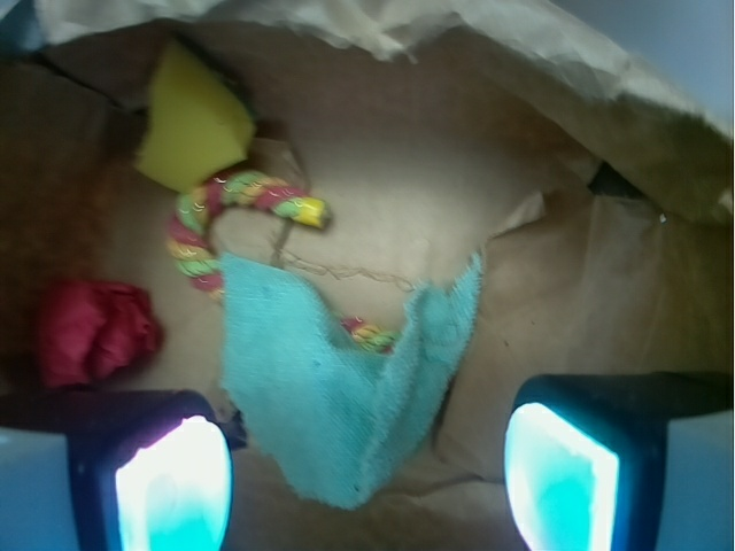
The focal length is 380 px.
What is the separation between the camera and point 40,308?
0.17 metres

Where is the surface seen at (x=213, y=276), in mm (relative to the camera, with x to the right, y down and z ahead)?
(-64, -2, 179)

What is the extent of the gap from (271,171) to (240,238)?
3.8cm

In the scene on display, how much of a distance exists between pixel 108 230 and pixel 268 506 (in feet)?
0.54

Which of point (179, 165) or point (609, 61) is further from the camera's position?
point (179, 165)

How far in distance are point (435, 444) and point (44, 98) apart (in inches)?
9.17

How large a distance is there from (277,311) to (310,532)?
0.11 metres

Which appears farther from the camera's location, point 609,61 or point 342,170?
point 342,170

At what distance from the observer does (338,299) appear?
0.19 metres

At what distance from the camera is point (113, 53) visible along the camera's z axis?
139mm

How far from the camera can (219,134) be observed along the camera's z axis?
6.25 inches

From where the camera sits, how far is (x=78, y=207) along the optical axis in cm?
18.2

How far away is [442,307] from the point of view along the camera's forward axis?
0.17 meters

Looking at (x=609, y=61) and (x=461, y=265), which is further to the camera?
(x=461, y=265)

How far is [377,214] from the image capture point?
0.19 meters

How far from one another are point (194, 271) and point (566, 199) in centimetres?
17.9

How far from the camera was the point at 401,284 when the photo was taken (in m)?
0.19

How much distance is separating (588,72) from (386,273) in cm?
12.0

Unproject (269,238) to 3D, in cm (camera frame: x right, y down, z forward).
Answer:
(-4.1, -2.2, 19.3)

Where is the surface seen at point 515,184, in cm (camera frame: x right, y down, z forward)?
(8.2, -4.7, 18.4)

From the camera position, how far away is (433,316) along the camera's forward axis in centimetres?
16.2
